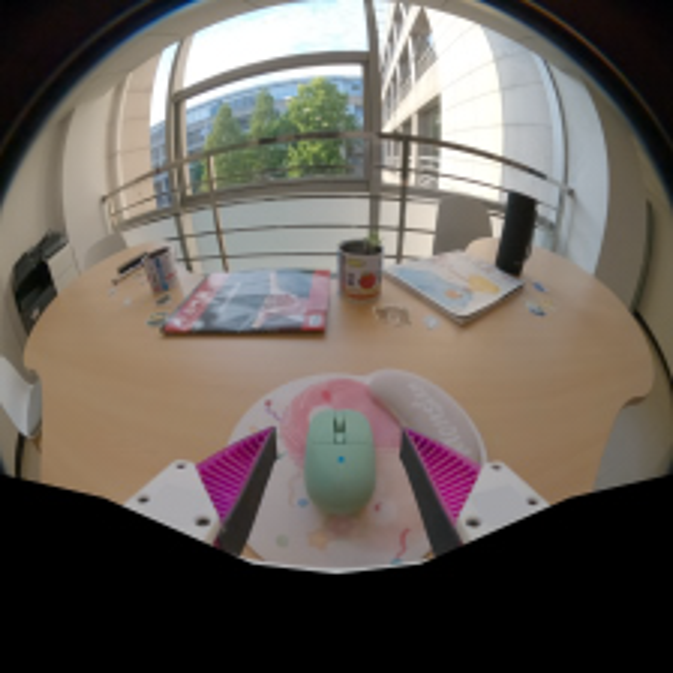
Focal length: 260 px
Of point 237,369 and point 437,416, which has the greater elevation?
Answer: Point 437,416
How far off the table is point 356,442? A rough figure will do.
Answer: 0.04 m
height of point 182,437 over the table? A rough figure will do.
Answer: 0.00 m
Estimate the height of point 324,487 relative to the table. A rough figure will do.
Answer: 0.04 m
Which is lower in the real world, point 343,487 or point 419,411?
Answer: Point 419,411
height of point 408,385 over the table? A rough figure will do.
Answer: 0.02 m
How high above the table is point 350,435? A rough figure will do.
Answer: 0.04 m
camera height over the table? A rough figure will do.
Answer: 0.23 m
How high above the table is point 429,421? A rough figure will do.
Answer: 0.02 m
